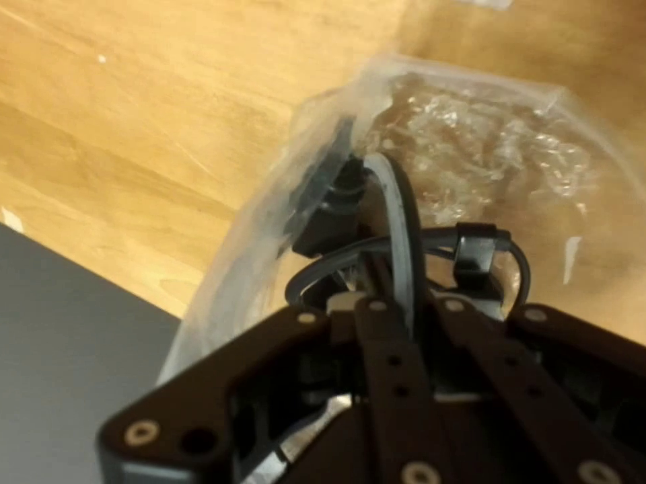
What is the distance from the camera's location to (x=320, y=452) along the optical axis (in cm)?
8.3

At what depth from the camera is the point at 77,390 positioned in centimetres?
62.2

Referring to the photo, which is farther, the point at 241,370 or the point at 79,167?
the point at 79,167

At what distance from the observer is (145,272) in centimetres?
39.9

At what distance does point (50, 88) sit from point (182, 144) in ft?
0.35

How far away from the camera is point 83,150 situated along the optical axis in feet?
1.12

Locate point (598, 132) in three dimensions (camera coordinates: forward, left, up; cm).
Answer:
(19.8, -10.7, 4.3)

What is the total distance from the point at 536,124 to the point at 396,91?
6.0 centimetres

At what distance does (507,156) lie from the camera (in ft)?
0.71

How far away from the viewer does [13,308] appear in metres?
0.65

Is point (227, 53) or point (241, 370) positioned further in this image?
point (227, 53)

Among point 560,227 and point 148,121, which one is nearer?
point 560,227

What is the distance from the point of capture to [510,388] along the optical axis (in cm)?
9.1

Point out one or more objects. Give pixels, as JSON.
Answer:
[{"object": "grey-black cable", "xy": [397, 202]}, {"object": "black plug", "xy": [330, 218]}]

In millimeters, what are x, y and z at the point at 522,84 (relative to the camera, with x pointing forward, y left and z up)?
(198, -78, 62)

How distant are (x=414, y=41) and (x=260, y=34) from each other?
0.07 metres

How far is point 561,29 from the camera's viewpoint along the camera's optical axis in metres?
0.18

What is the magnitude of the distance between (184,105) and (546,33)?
0.610 feet
